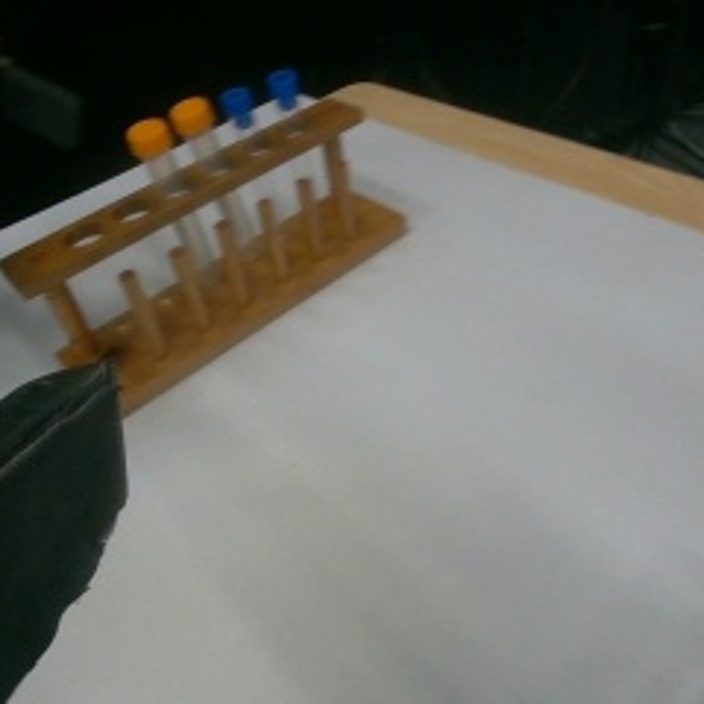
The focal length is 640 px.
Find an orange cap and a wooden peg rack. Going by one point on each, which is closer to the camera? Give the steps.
Orange cap: pixel (189, 112), depth: about 34.9 cm
Wooden peg rack: pixel (177, 330), depth: about 38.8 cm
Compare the depths: 34.9 < 38.8
Closer: orange cap
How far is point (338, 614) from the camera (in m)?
0.265
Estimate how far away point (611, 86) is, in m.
1.530
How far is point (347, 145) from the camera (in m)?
0.571
